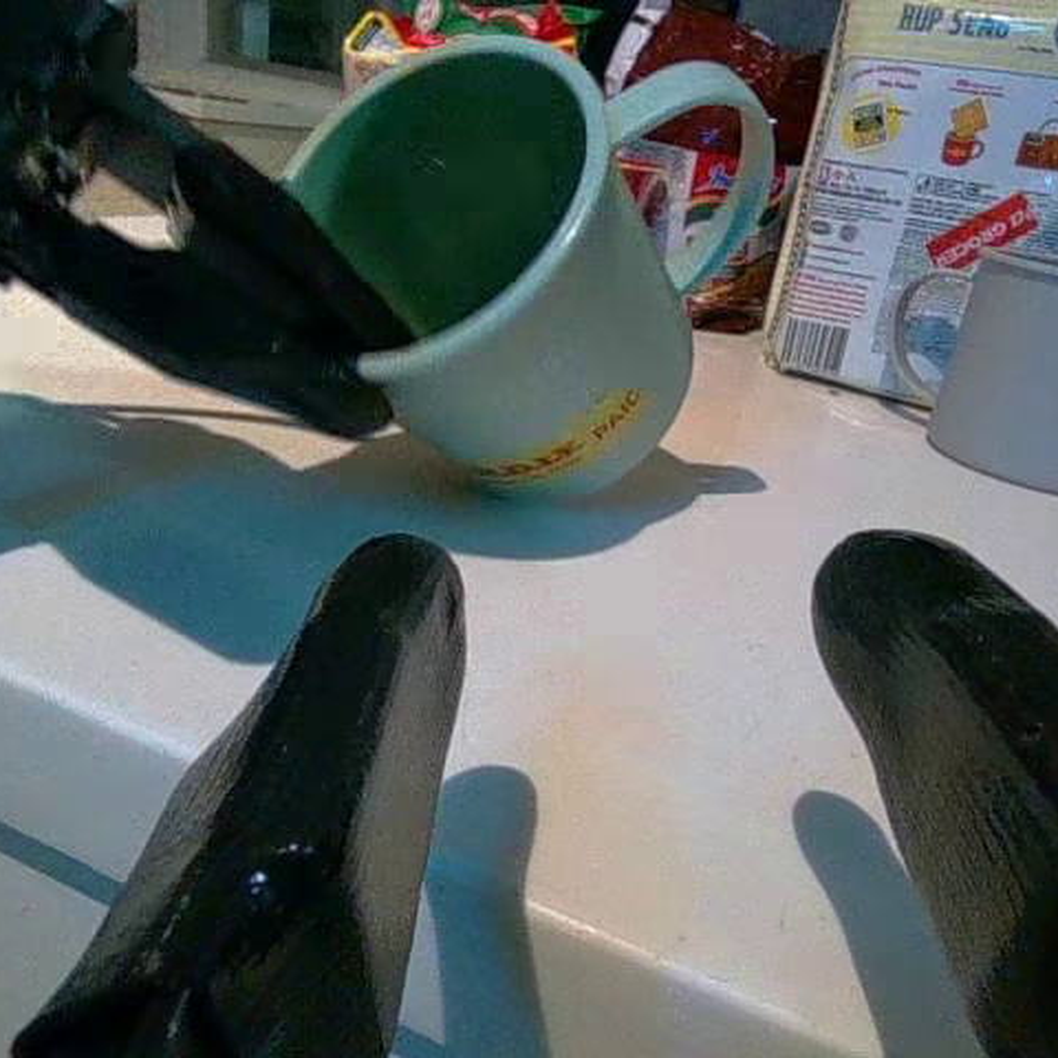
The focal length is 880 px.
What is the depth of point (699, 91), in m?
0.19
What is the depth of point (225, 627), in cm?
16.4
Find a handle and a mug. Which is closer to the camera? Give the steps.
Handle: at (686, 87), depth ≈ 19.0 cm
Mug: at (461, 177), depth ≈ 23.1 cm
Compare the depths: 19.0 < 23.1
Closer: handle
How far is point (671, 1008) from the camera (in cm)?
11.7
